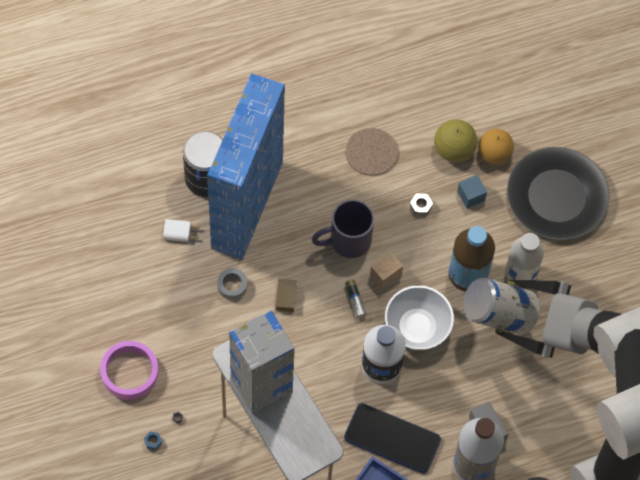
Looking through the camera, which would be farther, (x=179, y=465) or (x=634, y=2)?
(x=634, y=2)

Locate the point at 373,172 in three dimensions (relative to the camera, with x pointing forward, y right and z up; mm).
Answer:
(3633, 92, 116)

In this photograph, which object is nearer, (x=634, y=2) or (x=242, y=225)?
(x=242, y=225)

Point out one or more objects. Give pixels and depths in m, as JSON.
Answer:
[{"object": "plate", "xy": [558, 193], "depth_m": 3.627}, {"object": "can", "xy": [501, 306], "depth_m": 3.397}]

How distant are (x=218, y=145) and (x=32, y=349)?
0.456 m

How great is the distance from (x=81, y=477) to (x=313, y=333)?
0.449m

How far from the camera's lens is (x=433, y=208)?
11.854 ft

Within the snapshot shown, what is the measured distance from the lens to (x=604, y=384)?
3.490 m

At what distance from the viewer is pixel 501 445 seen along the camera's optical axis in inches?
129.96

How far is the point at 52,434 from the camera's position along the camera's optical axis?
3.429 metres

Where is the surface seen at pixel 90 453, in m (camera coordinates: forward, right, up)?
(3.417, -0.370, -0.344)

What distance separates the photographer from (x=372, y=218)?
138.18 inches

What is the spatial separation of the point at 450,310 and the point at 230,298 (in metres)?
0.366

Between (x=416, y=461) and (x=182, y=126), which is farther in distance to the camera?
(x=182, y=126)

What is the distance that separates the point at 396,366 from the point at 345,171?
39.4cm

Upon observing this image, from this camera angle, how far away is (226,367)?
3.216 meters

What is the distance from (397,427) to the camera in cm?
344.1

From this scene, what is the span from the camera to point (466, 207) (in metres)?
3.612
